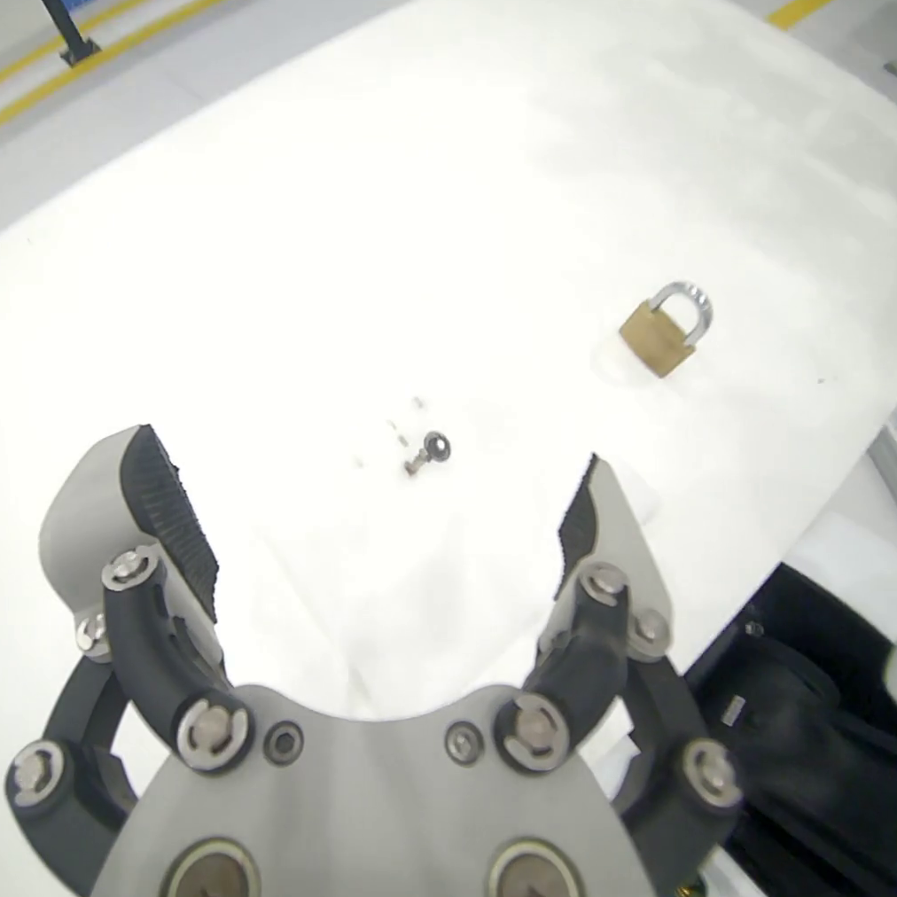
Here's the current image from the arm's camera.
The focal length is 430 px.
Question: Jaw opening for the brass lock @ 659,335 in centimeters? Round it.
Answer: 5cm

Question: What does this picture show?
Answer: A robot gripper with its two fingers open is held above a white surface where a small key and a brass-coloured padlock are lying.

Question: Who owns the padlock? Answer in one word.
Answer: Unknown

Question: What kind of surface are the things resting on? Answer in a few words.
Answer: A white tabletop

